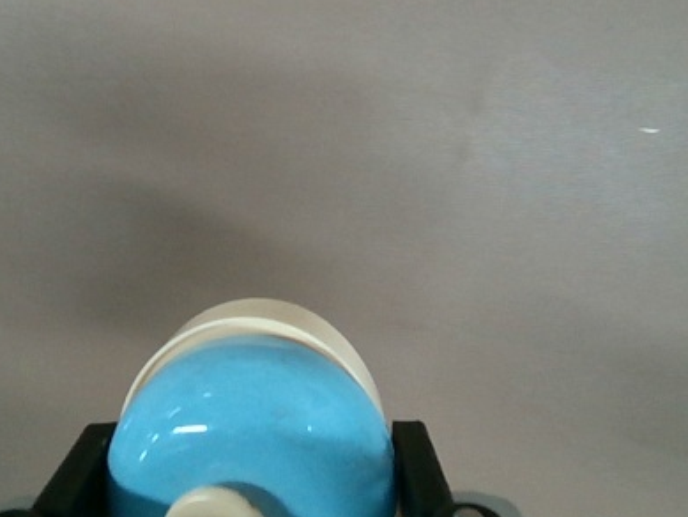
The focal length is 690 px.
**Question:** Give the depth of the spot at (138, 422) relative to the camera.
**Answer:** 5.1 inches.

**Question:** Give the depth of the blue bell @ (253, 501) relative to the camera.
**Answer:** 4.8 inches.

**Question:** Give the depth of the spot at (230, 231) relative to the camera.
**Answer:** 12.0 inches.

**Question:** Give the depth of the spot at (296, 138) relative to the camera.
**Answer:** 11.7 inches.

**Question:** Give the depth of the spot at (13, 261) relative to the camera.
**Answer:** 12.2 inches.

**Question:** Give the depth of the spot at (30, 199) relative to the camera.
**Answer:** 12.0 inches.

